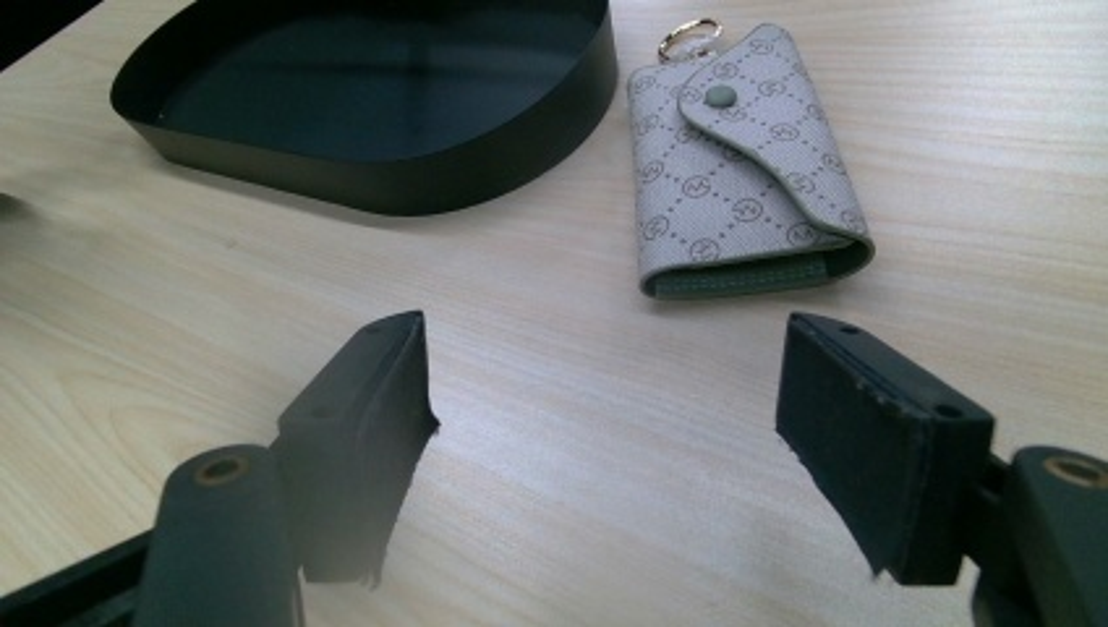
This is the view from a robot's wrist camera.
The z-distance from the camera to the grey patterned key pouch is 16 cm.
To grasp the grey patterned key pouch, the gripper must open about 6 cm.
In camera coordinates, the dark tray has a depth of 28 cm.
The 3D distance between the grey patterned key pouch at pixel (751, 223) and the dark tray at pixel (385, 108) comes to 20 cm.
